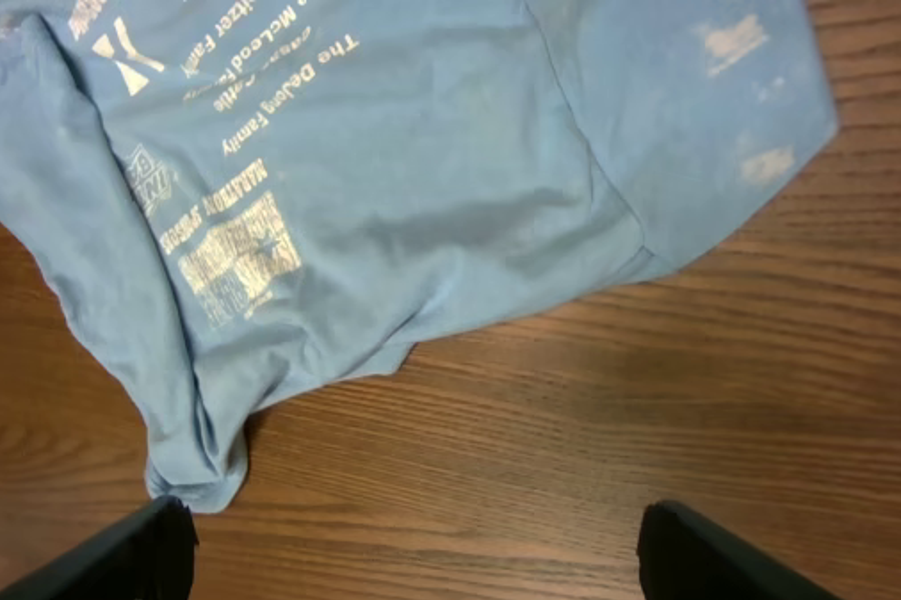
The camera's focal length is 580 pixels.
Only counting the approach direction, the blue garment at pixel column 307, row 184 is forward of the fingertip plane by 26 centimeters.
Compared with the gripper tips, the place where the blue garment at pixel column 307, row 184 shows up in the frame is higher.
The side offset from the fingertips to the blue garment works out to 6 centimeters left.
